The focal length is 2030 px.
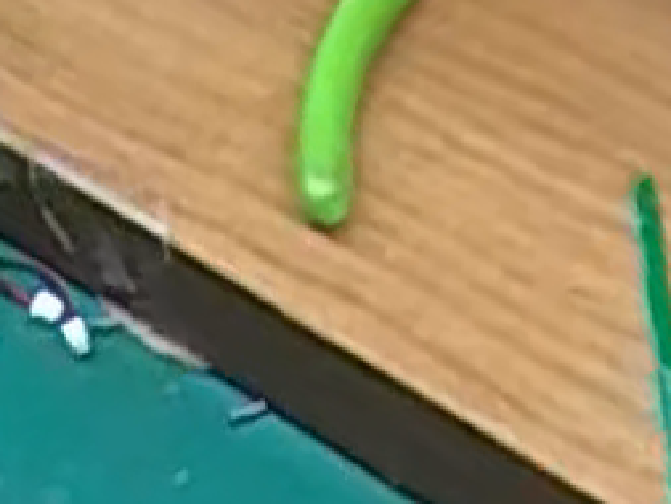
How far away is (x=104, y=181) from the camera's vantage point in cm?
32.5

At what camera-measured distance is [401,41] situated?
1.114 feet

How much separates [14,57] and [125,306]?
0.051 metres

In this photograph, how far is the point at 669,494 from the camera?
27.9 cm

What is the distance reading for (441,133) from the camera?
32.7 centimetres

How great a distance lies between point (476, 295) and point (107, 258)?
65mm

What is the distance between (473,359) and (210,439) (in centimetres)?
4.9

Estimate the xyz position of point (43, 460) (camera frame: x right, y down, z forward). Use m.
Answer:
(-0.046, 0.033, 0.317)

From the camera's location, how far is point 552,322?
0.300m

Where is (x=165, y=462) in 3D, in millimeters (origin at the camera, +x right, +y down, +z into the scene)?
(-27, 33, 318)

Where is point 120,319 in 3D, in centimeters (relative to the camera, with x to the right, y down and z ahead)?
(-3.5, 1.1, 33.2)

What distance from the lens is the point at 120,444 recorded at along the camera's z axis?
320mm

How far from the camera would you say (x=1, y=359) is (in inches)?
13.01

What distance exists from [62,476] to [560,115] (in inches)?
3.85

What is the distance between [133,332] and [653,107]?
0.301ft

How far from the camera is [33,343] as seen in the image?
1.091 ft

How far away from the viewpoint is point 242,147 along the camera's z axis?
328 mm
